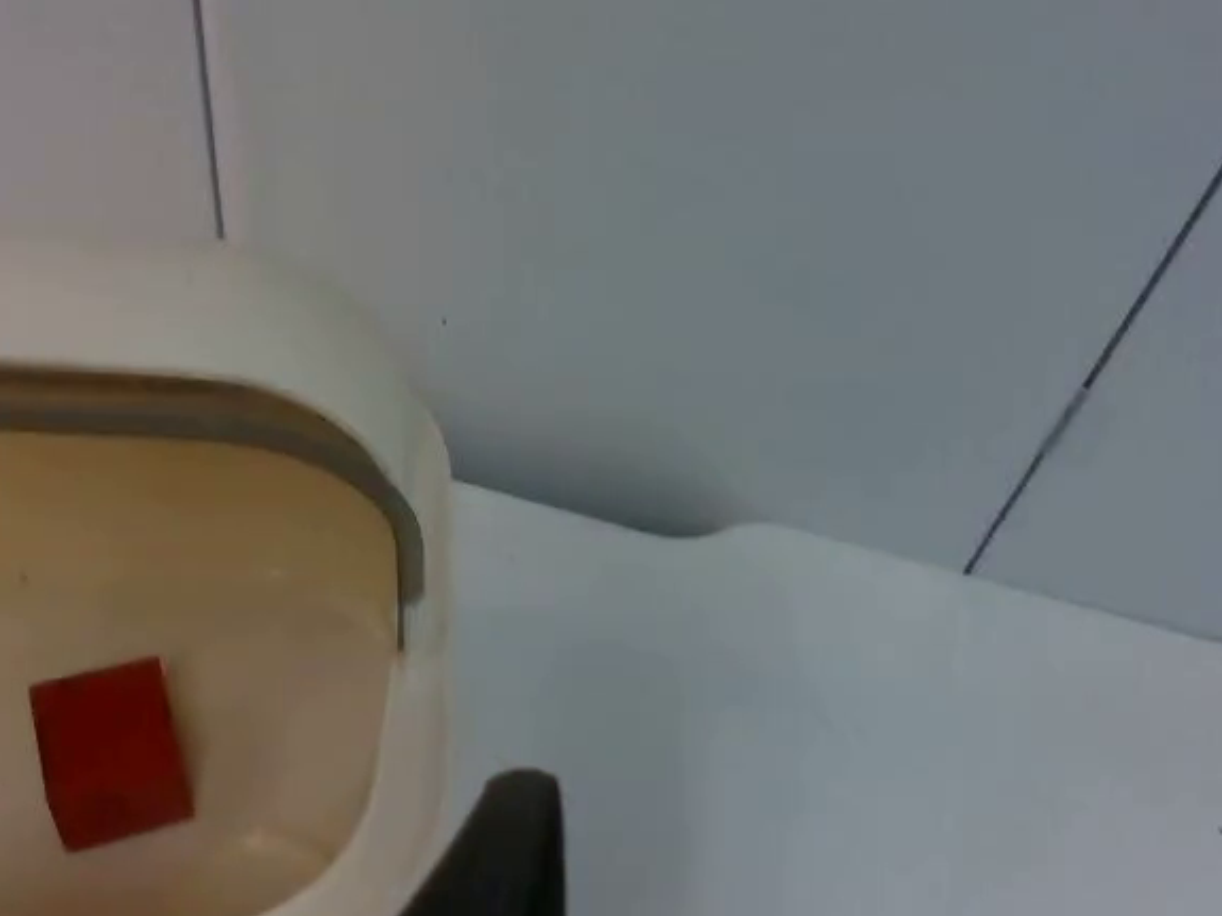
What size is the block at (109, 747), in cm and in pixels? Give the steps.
Real size ≈ 6.7 cm
Edges: (91, 672), (130, 835)
Size in pixels = √((130 − 91)² + (835 − 672)²) = 168 px
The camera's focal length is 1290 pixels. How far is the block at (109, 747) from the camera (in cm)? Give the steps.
Distance = focal length × real size ÷ size in pixels = 1290 × 6.7 ÷ 168 = 51.4 cm
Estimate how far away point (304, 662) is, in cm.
57.6
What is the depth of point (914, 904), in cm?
57.3
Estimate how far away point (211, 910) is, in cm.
50.9
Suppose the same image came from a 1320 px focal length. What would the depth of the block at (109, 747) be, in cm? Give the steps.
Distance = focal length × real size ÷ size in pixels = 1320 × 6.7 ÷ 168 = 52.6 cm
